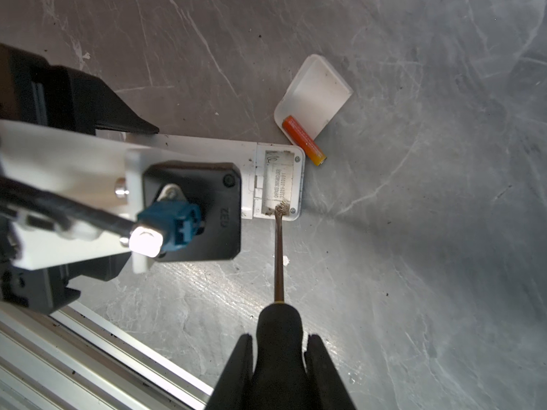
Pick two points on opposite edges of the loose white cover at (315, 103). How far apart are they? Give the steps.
True size: about 4.4 cm
Endpoints: (290, 83), (332, 117)
Size in the image = sqrt((332 - 290)^2 + (117 - 83)^2) = 54 px
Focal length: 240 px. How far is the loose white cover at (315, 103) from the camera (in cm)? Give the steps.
Distance = focal length * true size / size in the image = 240 * 4.4 / 54 = 19.6 cm
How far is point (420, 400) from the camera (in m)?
0.188
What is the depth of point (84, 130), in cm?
11.2
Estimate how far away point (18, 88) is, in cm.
9.0
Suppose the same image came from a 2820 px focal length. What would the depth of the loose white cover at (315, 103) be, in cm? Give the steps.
Distance = focal length * true size / size in the image = 2820 * 4.4 / 54 = 229.8 cm
